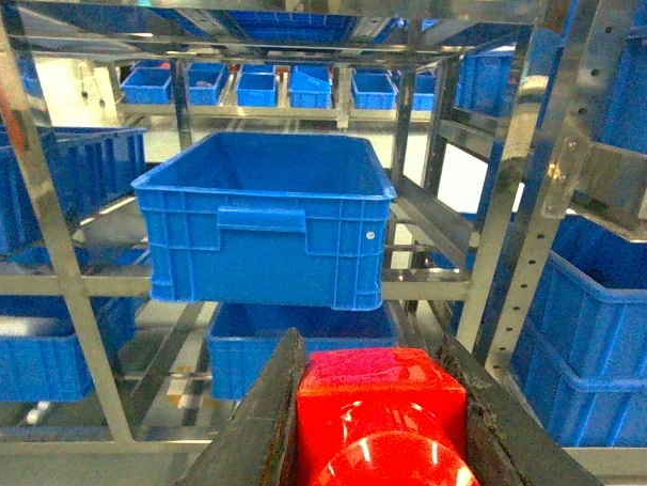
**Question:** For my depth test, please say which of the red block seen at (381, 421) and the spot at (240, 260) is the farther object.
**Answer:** The spot at (240, 260).

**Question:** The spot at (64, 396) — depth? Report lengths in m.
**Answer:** 0.956 m.

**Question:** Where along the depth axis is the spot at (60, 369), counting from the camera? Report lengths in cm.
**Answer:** 92.6 cm.

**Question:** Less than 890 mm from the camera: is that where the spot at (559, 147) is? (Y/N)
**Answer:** Y.

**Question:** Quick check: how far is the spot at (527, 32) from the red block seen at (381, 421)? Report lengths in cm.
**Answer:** 58.3 cm.

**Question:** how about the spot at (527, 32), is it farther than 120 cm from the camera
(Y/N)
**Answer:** N.

